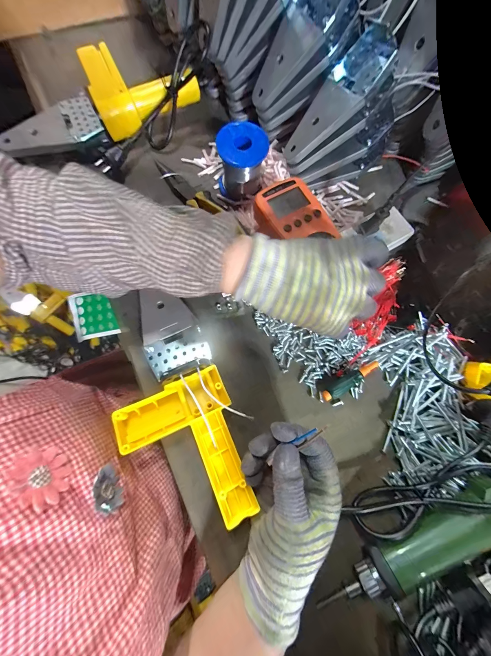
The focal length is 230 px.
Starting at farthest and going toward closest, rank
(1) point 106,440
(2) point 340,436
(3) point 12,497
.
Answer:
1. (2) point 340,436
2. (1) point 106,440
3. (3) point 12,497

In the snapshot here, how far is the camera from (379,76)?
24.0 cm

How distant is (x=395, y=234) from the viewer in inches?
11.53

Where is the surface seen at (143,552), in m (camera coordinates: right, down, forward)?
(-0.089, 0.195, 0.200)

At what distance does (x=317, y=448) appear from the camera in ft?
0.633

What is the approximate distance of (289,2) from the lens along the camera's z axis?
254 mm

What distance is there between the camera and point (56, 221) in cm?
16.8

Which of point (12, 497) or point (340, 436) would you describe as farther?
point (340, 436)

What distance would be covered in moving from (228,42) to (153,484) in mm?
517

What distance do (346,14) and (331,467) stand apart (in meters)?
0.446

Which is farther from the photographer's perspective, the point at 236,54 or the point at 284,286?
the point at 236,54

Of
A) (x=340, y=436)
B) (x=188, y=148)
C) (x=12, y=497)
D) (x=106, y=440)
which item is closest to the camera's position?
(x=12, y=497)

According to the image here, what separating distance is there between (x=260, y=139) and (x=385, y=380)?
0.326m

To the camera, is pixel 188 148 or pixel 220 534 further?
pixel 188 148

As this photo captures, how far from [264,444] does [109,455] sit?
141 millimetres

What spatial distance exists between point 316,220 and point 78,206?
0.723 feet

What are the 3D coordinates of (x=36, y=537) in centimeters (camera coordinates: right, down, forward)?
(-12.8, 12.8, 14.1)

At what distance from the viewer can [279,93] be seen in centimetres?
28.8

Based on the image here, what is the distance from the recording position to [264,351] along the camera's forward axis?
28.5cm

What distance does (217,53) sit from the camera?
0.906ft

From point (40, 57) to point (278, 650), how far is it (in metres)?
0.778

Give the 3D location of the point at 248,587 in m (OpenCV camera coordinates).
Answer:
(0.003, 0.220, 0.195)

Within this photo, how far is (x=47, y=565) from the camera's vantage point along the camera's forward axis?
139 millimetres
